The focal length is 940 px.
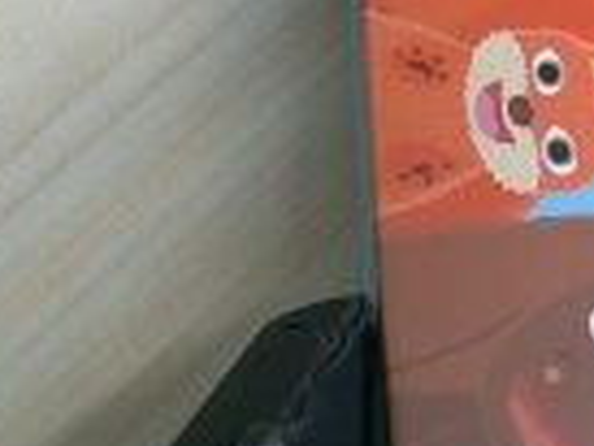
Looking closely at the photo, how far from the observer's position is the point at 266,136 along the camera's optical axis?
0.451 ft

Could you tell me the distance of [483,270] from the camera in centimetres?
8.8

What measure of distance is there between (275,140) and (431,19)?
4.6cm

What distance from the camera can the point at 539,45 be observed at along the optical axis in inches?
3.74

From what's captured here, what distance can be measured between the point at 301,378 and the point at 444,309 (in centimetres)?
1.7

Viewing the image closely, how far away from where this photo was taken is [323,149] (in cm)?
13.8

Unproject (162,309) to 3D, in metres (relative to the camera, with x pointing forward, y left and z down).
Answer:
(0.129, 0.016, 0.011)

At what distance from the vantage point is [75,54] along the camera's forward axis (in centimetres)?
13.9

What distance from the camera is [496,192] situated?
0.297ft

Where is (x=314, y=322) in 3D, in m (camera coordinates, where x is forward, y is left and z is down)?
(0.089, -0.002, 0.009)

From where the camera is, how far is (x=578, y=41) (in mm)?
95

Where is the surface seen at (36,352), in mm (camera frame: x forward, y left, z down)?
(127, 31, 16)

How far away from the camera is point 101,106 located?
0.449 ft

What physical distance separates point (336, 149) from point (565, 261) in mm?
55

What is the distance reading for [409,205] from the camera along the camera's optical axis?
0.296ft
